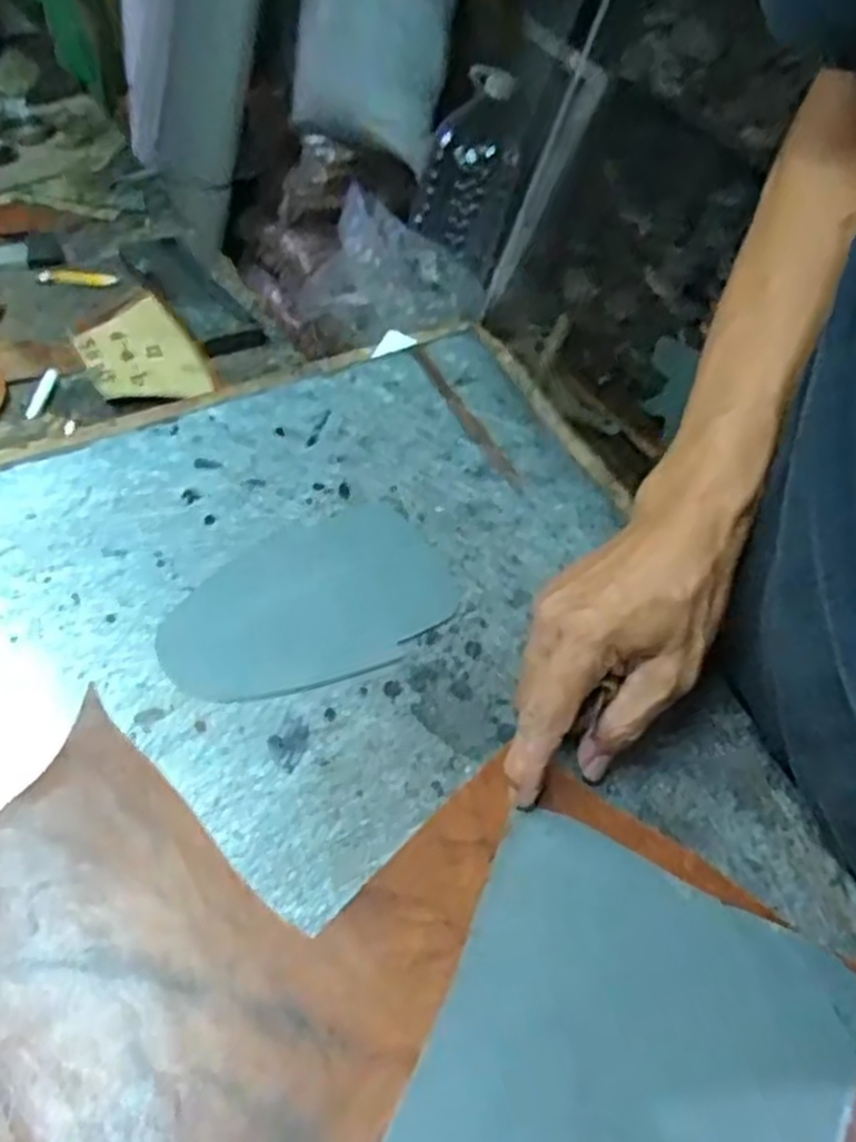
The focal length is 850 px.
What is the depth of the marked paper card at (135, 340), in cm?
60.8
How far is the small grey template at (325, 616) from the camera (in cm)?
46.8
